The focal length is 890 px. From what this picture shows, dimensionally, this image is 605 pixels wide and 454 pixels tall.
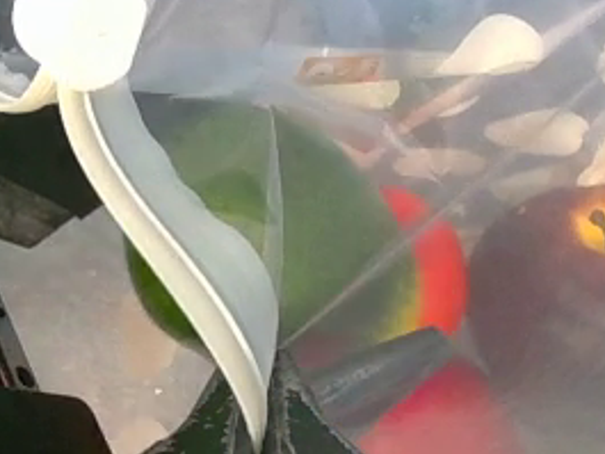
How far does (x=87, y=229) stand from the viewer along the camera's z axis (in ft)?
1.349

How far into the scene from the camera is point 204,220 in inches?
5.23

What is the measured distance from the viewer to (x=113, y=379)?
1.294 feet

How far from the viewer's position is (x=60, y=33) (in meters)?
0.114

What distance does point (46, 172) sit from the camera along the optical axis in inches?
7.61

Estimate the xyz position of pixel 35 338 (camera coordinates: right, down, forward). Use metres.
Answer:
(-0.122, 0.051, 0.402)

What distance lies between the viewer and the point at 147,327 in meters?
0.399

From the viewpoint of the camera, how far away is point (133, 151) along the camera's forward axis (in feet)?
0.411

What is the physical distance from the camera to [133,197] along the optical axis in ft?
0.398

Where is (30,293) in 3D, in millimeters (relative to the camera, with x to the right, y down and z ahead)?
(-126, 31, 407)

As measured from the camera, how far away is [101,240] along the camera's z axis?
40.9 centimetres

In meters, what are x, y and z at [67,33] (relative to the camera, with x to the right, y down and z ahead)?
(-0.030, -0.025, 0.115)
